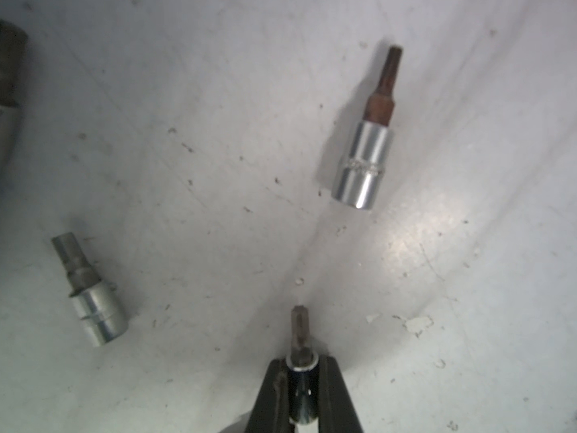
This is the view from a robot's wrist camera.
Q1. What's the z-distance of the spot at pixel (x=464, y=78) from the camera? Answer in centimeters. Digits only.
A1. 6.4

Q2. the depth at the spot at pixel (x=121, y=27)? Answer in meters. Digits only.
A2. 0.063

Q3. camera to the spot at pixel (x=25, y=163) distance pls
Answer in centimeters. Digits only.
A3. 7.4

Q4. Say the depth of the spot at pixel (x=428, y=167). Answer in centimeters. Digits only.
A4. 7.1

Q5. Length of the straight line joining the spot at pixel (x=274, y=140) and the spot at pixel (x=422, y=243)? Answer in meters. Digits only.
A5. 0.051

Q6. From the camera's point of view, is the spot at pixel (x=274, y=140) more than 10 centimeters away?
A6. No.

